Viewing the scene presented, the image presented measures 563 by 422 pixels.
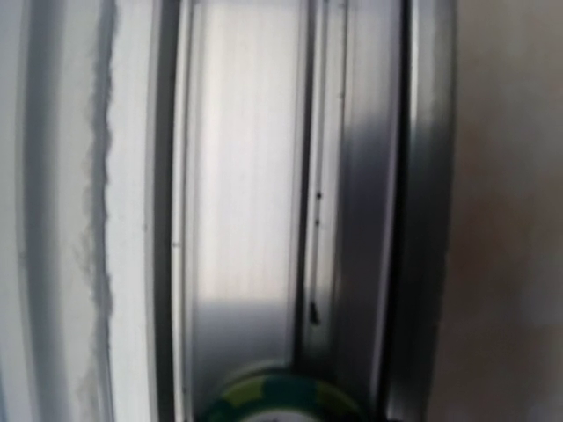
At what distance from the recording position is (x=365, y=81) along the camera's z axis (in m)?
0.08

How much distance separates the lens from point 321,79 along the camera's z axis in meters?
0.08

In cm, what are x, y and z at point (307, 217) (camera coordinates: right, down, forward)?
(0.6, 0.1, 8.6)

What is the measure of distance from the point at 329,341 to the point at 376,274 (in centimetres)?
1.6

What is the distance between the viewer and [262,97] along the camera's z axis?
0.08m

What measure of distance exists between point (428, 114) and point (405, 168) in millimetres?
11

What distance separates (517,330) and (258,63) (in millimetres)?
77

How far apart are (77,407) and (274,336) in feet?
0.17

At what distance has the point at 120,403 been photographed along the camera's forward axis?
9.4cm

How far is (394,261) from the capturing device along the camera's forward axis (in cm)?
8.7

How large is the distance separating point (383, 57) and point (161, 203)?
0.169ft

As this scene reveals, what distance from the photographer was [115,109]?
0.283 ft

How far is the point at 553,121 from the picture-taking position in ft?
0.27

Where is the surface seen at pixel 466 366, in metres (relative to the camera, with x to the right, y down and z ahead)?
(0.040, 0.033, 0.088)

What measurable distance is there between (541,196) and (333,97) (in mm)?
47

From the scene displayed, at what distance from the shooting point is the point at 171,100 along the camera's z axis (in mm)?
85

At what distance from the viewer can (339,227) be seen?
86mm

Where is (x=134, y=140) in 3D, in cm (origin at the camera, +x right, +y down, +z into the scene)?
(-2.9, -1.4, 8.7)
